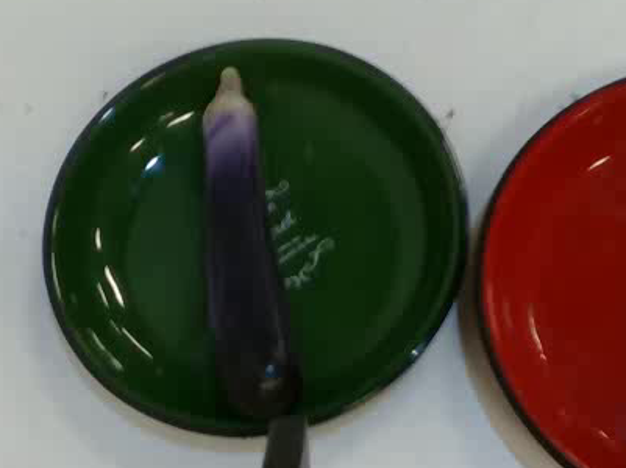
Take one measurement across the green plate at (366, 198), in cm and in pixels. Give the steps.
Physical span ≈ 22.4 cm
Edge pixels: (45, 279), (463, 192)
Span in pixels = √((463 - 45)² + (279 - 192)²) = 427 px
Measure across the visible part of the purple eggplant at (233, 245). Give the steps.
Physical span ≈ 3.2 cm
Edge pixels: (207, 250), (270, 239)
Span in pixels = √((270 - 207)² + (250 - 239)²) = 64 px
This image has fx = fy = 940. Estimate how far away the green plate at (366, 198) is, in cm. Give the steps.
Depth = focal length × physical span / span in pixels = 940 × 22.4 / 427 = 49.3 cm
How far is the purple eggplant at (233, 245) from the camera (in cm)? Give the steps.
Depth = focal length × physical span / span in pixels = 940 × 3.2 / 64 = 47.0 cm
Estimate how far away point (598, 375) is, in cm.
47.0
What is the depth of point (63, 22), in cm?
58.3
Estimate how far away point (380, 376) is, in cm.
46.2
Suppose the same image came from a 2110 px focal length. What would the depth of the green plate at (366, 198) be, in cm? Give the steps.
Depth = focal length × physical span / span in pixels = 2110 × 22.4 / 427 = 110.7 cm
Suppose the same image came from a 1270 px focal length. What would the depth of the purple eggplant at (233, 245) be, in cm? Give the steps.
Depth = focal length × physical span / span in pixels = 1270 × 3.2 / 64 = 63.5 cm
